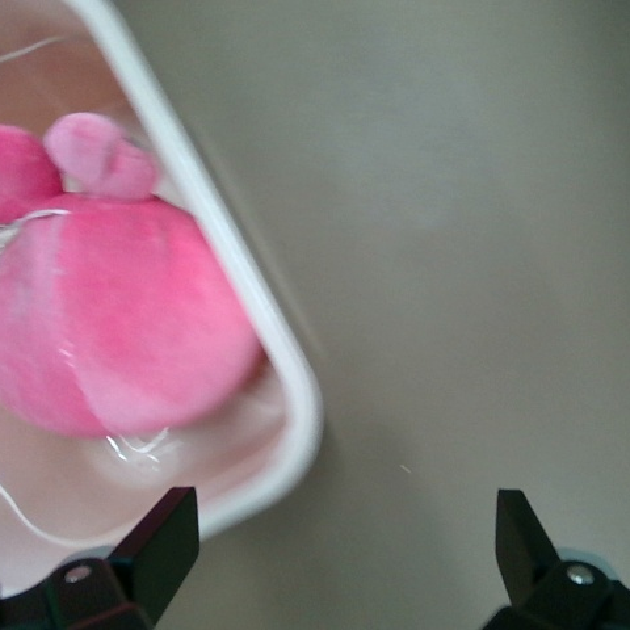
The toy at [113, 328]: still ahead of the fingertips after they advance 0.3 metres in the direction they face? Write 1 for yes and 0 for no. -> 0
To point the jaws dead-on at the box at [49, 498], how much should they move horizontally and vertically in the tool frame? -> Left: 0.250 metres / down: 0.107 metres
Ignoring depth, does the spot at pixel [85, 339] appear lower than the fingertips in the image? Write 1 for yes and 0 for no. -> 0
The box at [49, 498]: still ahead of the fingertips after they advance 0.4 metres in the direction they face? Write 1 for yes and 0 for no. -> 0
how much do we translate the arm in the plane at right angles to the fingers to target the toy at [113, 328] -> Left: 0.146 metres / up: 0.038 metres
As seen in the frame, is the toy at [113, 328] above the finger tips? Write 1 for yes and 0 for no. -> 1
